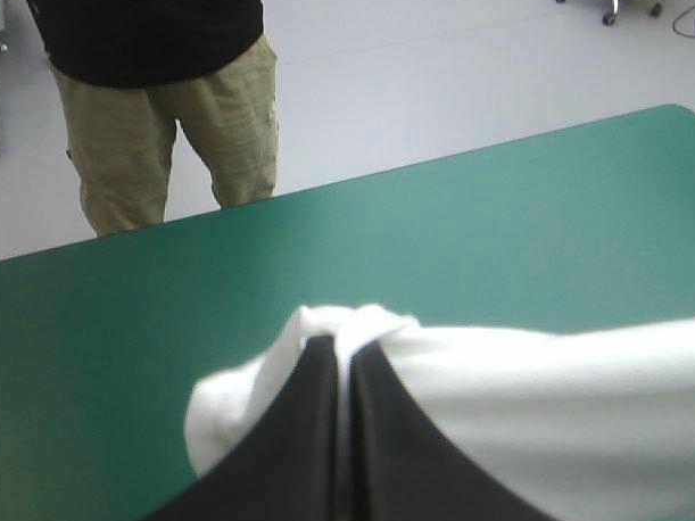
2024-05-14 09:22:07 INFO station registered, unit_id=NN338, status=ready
What's the distance to the spot at (495,211) from the camera position?
=> Roughly 74.1 cm
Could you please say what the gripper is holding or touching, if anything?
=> The gripper appears to be touching a piece of white, cloth-like material.
camera distance: pixel (121,112) less than pixel (48,232)? (yes/no)
=> Yes
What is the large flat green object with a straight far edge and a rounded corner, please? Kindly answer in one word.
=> Table
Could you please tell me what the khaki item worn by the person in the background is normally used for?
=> It is normally worn to cover the legs.
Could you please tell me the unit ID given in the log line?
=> NN338
Give me the difference in range between pixel (229,51) and pixel (410,479), the first being farther.
=> Roughly 78.8 cm
what is distance between the spot at (495,211) and pixel (410,479)
=> Roughly 70.2 cm
